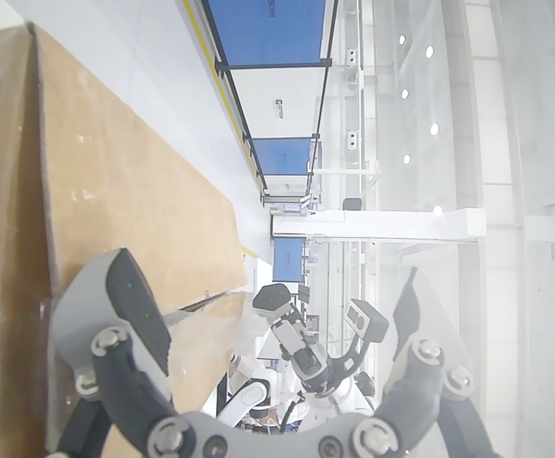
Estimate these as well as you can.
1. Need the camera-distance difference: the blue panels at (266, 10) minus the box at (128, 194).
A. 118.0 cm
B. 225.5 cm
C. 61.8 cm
B
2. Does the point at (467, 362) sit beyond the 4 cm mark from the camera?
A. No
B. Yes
B
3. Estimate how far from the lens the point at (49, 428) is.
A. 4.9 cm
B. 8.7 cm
B
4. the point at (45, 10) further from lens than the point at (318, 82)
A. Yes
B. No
B
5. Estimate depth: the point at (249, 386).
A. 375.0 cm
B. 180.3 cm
B
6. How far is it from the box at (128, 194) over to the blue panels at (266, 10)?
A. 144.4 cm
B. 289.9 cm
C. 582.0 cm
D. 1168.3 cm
B
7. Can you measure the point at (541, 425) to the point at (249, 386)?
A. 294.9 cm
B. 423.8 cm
B
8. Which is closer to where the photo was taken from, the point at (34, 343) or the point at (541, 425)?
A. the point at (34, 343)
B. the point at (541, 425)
A
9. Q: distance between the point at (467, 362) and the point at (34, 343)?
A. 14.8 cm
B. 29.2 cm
A
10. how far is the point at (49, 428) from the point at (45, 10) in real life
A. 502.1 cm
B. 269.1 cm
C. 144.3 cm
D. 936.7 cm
C
